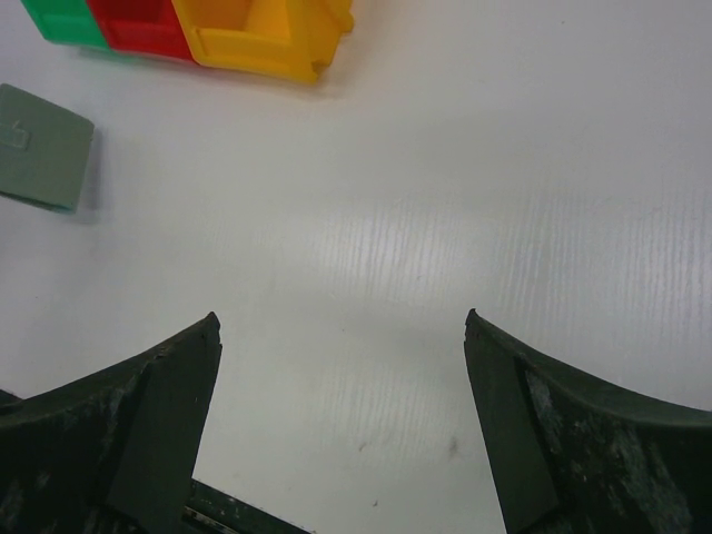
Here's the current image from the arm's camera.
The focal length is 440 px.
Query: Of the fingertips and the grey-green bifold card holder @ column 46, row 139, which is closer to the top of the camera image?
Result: The grey-green bifold card holder @ column 46, row 139
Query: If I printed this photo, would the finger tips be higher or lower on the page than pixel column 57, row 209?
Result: Lower
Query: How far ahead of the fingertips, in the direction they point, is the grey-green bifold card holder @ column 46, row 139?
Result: 26.5 cm
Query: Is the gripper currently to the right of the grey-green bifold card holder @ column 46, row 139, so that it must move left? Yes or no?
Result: Yes
